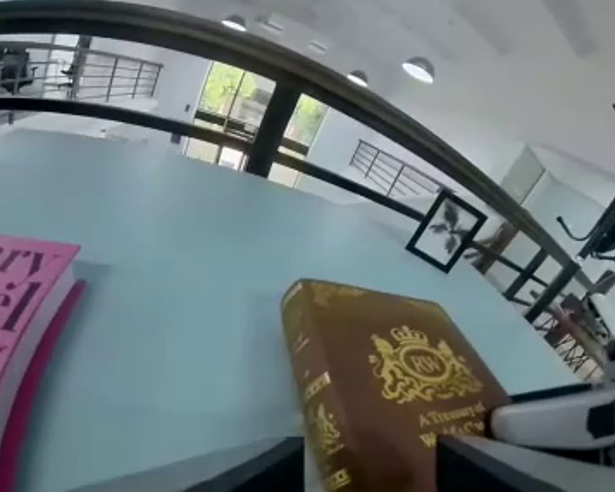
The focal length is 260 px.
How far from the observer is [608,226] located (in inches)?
18.76

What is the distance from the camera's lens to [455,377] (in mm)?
148

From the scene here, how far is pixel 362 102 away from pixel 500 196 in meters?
0.60

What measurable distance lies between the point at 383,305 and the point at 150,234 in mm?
238

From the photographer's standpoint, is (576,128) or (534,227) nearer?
(534,227)

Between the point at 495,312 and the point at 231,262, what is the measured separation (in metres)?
0.51

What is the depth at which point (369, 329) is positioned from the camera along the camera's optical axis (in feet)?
0.53

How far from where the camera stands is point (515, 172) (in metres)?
3.32

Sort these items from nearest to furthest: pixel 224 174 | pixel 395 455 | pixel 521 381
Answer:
1. pixel 395 455
2. pixel 521 381
3. pixel 224 174

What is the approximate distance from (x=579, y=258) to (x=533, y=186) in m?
4.33

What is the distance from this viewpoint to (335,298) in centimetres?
17.9

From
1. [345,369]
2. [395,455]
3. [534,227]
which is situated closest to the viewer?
[395,455]

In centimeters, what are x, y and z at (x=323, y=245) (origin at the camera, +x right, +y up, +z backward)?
(2.2, 0.2, -38.8)

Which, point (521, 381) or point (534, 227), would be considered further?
point (534, 227)

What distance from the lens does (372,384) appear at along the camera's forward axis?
0.12m

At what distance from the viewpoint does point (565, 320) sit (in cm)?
81.1

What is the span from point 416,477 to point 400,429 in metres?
0.03

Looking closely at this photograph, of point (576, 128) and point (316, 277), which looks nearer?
point (316, 277)

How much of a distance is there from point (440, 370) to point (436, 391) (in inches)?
0.87

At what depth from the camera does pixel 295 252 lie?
0.34 m

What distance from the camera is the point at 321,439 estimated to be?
0.10m

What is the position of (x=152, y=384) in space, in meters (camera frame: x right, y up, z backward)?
(-0.095, -0.075, -0.133)

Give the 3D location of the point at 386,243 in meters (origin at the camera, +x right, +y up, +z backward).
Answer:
(0.161, 0.009, -0.520)
